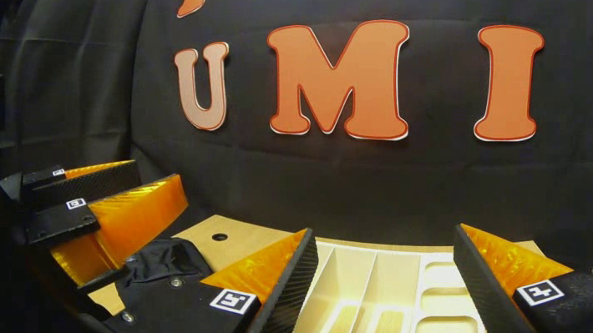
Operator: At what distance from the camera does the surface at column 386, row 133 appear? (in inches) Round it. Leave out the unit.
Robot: 23
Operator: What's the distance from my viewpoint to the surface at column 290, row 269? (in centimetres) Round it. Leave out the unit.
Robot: 12
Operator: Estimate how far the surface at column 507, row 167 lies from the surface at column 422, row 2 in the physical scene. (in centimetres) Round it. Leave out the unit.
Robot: 48
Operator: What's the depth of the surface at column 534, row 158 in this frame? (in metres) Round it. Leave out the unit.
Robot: 0.43
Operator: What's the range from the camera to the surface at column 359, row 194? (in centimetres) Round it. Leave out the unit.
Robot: 68
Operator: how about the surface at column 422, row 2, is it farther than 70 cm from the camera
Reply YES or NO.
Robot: NO
